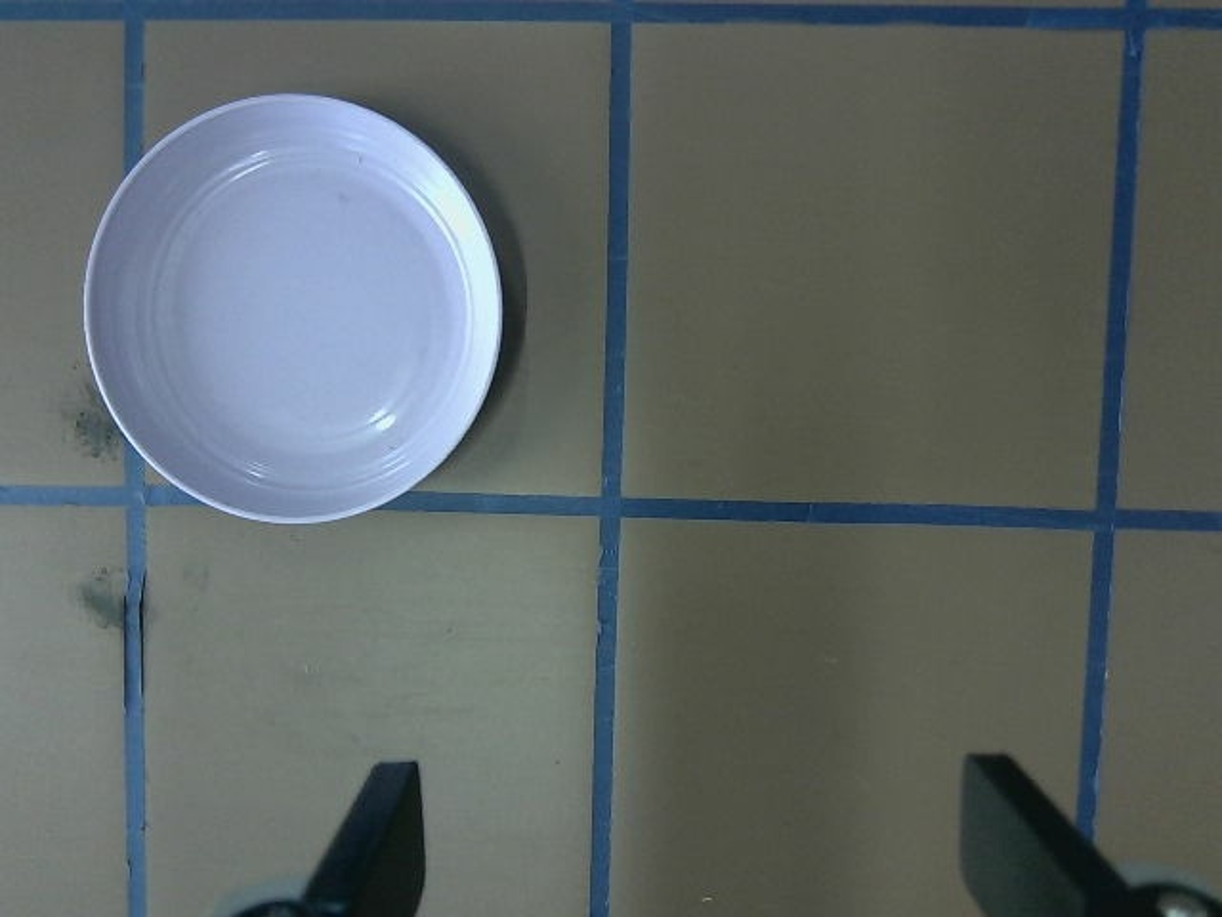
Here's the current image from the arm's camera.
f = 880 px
Would you mind estimating how wide the round pale lavender plastic plate is?
[A] 33.9 cm [B] 19.5 cm [C] 11.2 cm [D] 59.0 cm
[B]
Let me know the depth of the round pale lavender plastic plate.
[A] 43.2 cm [B] 23.3 cm [C] 12.6 cm [D] 6.8 cm
[A]
